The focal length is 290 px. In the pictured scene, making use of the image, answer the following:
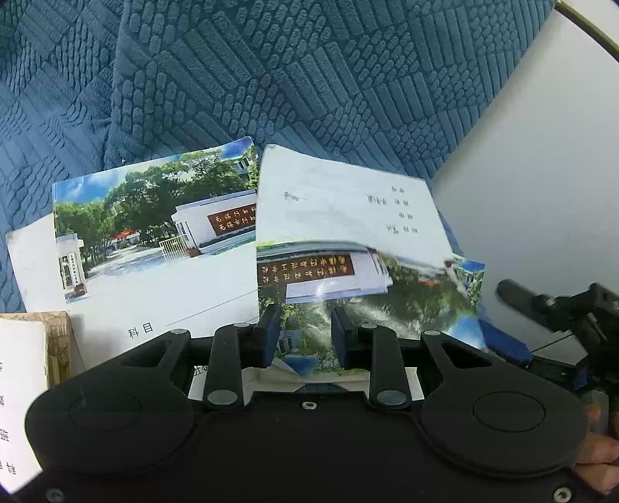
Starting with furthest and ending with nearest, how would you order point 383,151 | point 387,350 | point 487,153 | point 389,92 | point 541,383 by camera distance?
1. point 487,153
2. point 383,151
3. point 389,92
4. point 387,350
5. point 541,383

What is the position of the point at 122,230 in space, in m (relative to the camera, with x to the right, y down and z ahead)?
(-0.130, -0.016, 0.173)

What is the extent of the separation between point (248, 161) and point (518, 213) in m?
0.360

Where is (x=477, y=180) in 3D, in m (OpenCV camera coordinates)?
(0.260, -0.112, 0.387)

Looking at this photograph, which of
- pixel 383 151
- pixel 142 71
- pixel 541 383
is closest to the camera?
pixel 541 383

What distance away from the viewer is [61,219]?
6.01 inches

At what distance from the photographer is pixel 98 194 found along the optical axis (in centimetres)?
17.5

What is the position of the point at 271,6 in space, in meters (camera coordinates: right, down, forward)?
(-0.026, -0.168, 0.144)

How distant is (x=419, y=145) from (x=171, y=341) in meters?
0.288

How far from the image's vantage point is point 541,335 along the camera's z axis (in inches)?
11.70

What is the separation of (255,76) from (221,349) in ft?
0.660

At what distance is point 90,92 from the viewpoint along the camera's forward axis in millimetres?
173

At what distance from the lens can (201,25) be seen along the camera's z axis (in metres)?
0.144

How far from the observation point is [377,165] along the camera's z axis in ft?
0.971

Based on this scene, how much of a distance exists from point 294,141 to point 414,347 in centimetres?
21.8

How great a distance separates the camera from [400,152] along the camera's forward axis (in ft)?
0.927

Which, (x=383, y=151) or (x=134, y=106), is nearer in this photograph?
(x=134, y=106)

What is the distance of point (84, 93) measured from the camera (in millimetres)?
172

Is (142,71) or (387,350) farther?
(142,71)

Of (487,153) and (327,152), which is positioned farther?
(487,153)

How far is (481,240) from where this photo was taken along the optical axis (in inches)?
15.30

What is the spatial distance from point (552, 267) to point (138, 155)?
48.7cm

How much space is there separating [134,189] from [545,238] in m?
0.464
